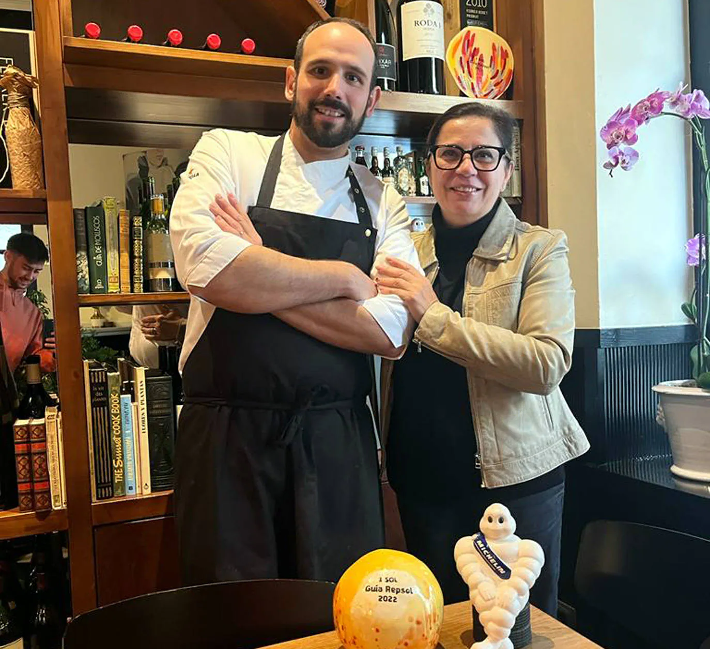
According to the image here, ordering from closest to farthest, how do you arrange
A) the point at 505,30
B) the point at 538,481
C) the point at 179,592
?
1. the point at 179,592
2. the point at 538,481
3. the point at 505,30

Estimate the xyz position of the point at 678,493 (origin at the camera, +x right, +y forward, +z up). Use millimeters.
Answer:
(795, 1640, -416)

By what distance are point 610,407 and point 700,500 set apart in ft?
1.30

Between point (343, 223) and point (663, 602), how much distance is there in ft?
2.95

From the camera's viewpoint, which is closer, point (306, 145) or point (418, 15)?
point (306, 145)

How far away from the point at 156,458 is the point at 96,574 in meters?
0.30

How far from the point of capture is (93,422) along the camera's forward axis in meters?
1.58

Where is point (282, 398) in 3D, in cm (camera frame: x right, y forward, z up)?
(-14, 130, -15)

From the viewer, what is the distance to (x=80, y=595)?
156cm

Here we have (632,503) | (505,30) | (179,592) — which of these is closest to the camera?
(179,592)

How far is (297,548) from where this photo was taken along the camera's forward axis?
1.31m

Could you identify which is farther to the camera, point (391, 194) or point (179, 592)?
point (391, 194)

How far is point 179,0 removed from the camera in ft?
6.06

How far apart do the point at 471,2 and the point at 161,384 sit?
1508mm

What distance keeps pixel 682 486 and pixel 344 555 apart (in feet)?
2.92

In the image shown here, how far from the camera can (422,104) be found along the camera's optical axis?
1.88 meters

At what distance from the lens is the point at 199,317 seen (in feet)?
4.42

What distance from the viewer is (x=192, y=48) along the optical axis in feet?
6.18

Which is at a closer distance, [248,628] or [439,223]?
[248,628]

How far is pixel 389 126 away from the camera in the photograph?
201cm

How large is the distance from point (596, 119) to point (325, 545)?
4.59 ft

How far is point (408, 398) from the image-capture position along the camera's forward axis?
1.47 meters

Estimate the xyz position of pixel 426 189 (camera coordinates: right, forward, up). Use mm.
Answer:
(216, 2029, 412)
